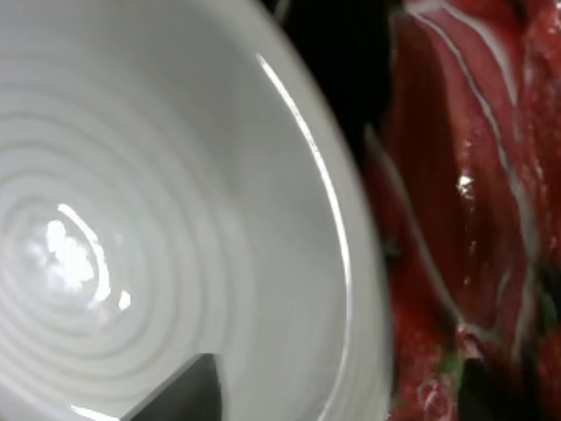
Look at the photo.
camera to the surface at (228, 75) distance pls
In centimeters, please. Roughly 11.3 cm from the viewpoint.
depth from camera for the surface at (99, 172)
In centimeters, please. Roughly 13.5 cm from the viewpoint.
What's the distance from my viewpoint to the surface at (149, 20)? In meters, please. The camera is 0.116 m from the surface at (149, 20).
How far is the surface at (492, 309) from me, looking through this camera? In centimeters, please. 8.9 cm from the camera.
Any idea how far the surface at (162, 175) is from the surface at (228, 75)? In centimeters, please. It comes to 3.0 cm.
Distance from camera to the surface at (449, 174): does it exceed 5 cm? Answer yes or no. Yes.
